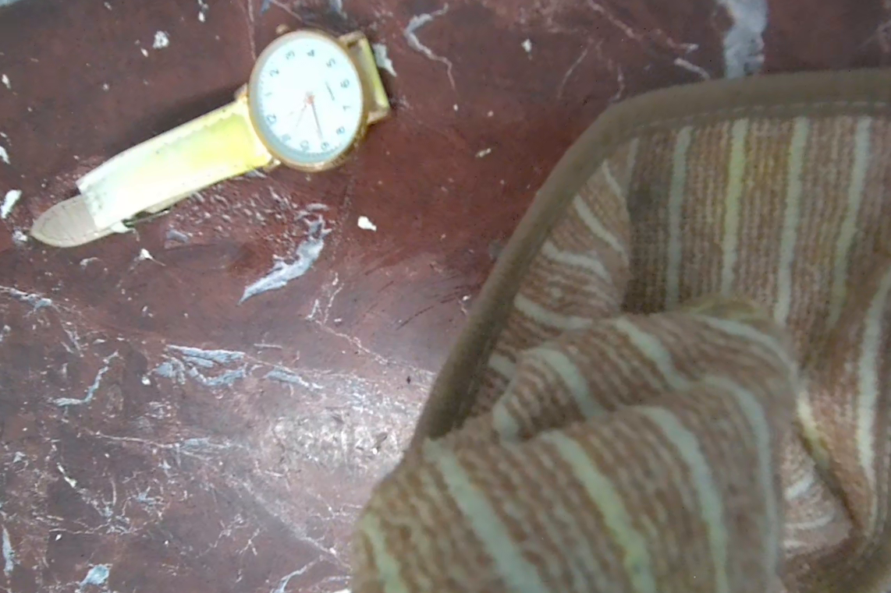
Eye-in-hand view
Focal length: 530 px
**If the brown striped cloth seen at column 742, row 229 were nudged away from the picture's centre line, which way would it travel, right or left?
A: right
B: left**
A: right

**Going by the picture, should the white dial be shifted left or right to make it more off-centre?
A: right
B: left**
B: left

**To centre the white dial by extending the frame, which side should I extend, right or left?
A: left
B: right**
A: left

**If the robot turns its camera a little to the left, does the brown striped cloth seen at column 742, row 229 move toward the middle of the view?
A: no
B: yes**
A: no

